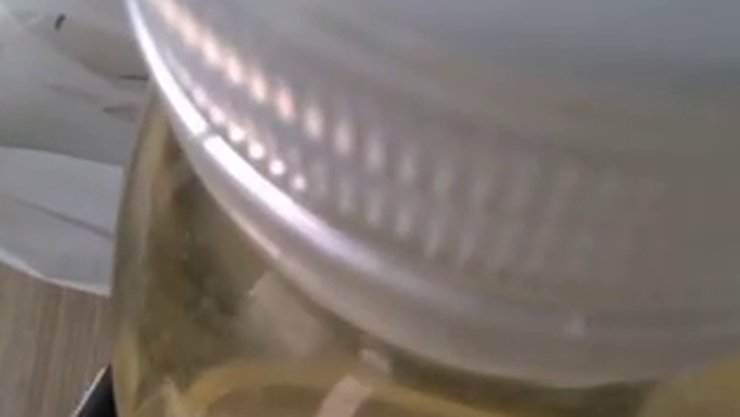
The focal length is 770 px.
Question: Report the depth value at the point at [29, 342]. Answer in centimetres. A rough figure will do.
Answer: 25

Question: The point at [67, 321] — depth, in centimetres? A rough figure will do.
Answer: 26

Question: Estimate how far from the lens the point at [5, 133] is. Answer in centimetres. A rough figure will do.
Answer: 28

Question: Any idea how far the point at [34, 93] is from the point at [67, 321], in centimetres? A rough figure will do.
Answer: 10

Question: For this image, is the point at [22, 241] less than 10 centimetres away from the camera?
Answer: No.

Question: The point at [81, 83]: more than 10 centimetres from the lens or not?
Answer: Yes.

